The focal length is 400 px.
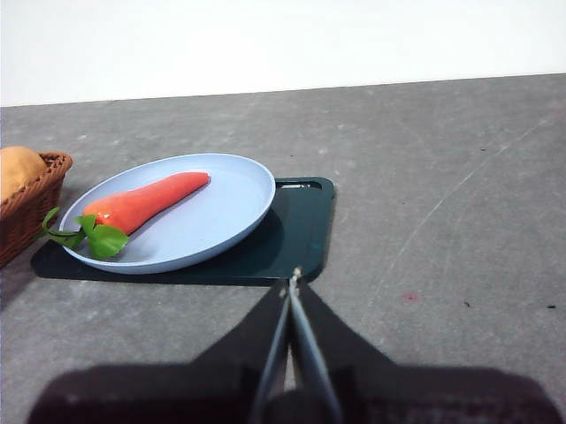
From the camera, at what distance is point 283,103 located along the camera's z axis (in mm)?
682

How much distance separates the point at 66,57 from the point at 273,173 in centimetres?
58.3

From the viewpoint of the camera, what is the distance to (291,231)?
14.36 inches

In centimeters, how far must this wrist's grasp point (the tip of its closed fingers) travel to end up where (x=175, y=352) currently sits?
18.0

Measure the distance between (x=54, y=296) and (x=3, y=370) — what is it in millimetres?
71

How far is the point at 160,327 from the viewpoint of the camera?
0.292 m

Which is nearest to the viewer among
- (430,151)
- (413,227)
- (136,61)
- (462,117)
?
(413,227)

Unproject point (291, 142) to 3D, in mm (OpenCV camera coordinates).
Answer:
(2, -93, 544)

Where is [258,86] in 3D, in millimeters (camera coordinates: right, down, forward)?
(-60, -237, 756)

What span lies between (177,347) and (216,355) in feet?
0.696

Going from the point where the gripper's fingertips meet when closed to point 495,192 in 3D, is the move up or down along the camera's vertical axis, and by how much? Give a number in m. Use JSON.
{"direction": "up", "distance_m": 0.048}

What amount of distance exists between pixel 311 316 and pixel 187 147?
1.662 ft

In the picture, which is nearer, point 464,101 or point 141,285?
point 141,285

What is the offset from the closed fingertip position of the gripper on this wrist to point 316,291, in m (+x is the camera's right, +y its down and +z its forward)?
(0.019, 0.033, 0.181)

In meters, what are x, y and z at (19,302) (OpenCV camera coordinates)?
(-0.223, 0.076, 0.329)

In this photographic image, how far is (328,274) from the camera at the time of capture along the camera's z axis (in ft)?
1.045

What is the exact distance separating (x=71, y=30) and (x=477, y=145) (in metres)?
0.743

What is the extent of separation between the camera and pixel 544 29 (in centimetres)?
63.0

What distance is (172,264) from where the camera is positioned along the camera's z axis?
313mm

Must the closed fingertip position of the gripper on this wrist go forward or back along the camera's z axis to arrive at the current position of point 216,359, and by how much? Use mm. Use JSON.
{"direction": "back", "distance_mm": 43}

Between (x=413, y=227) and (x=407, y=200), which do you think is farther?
(x=407, y=200)

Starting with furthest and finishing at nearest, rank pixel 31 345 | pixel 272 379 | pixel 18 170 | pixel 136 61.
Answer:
pixel 136 61
pixel 18 170
pixel 31 345
pixel 272 379

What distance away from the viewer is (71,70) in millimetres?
800

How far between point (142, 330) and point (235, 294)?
0.071 meters

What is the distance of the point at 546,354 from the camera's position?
239mm

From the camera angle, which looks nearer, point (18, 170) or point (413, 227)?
point (413, 227)

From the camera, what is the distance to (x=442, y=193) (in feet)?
1.294
